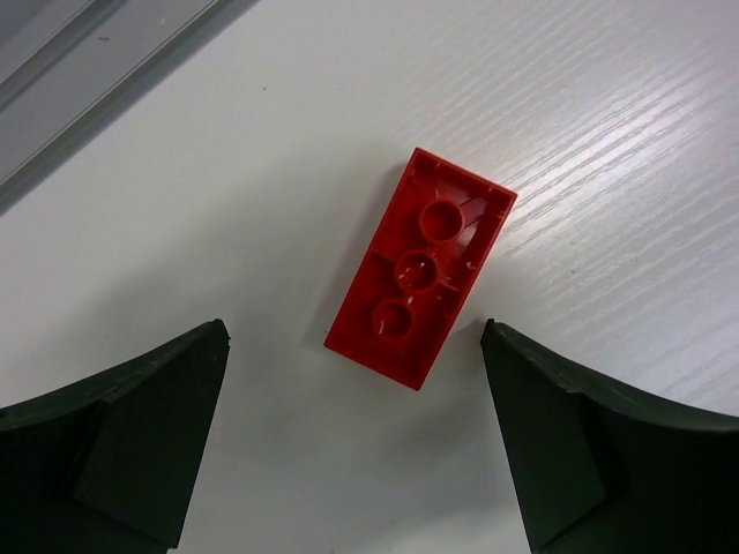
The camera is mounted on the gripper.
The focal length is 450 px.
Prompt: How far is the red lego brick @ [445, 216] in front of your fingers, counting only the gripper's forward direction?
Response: about 0.7 inches

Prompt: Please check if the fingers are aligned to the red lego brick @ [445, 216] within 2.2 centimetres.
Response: nope

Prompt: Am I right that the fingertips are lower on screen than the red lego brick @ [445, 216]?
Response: yep

